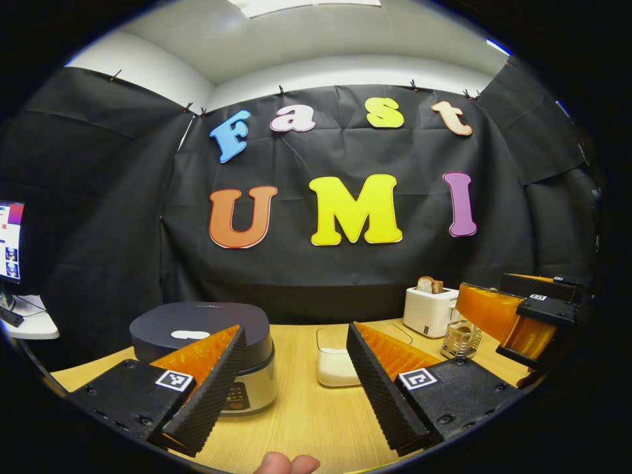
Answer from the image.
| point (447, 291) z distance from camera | 53.4 centimetres |
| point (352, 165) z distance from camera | 77.6 centimetres |
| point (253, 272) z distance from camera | 76.2 centimetres |
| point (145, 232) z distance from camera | 72.8 centimetres |
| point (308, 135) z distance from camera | 83.0 centimetres |
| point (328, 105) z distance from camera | 83.7 centimetres |
